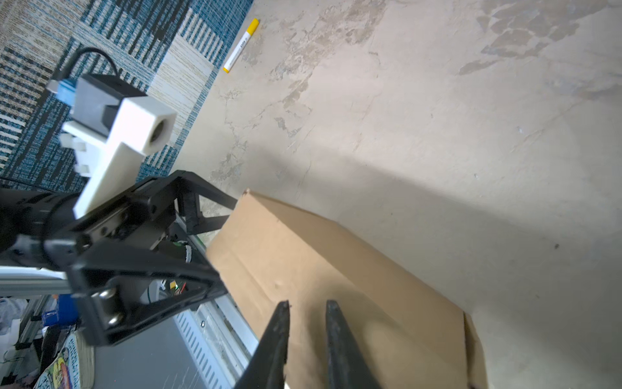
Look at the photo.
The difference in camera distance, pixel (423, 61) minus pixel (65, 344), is -257 mm.
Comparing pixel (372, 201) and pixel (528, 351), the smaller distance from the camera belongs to pixel (528, 351).
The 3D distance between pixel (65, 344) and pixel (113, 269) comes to 703 mm.
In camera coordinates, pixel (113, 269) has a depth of 124 mm.
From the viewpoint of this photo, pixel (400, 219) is 241 mm away.
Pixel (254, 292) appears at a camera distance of 122 mm.
